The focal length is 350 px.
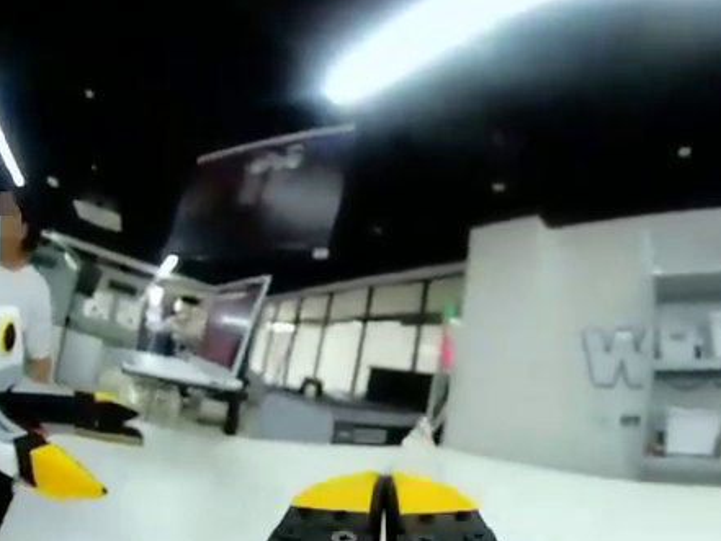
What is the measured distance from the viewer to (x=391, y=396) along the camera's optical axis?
3.732 m

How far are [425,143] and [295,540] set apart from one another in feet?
9.763

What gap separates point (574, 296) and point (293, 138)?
99.93 inches

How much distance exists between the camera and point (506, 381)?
252.1cm

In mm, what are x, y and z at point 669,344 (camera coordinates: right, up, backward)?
(1851, -368, -1433)

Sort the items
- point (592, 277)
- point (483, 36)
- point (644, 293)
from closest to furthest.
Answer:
point (483, 36) → point (644, 293) → point (592, 277)

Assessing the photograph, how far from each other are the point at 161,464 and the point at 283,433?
2.240m

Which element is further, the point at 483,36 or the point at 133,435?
the point at 483,36

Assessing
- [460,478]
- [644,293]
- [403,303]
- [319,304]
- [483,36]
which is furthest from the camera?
[319,304]

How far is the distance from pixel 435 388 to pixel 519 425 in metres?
0.784

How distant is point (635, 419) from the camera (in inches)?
68.42

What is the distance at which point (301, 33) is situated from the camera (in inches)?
71.87

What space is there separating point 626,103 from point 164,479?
2918 millimetres

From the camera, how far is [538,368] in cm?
238.9

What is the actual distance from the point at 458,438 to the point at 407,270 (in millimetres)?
2408

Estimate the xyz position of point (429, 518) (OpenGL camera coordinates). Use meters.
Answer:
(0.017, -0.061, -0.069)

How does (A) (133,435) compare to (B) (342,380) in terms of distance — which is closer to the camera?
(A) (133,435)

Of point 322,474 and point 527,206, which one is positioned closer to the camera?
point 322,474

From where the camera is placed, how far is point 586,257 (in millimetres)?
2477

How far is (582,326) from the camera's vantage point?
2.318 meters

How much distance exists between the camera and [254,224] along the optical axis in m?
0.809

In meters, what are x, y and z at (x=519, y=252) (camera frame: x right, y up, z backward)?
(1.387, 0.186, -2.837)

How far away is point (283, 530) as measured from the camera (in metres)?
0.061
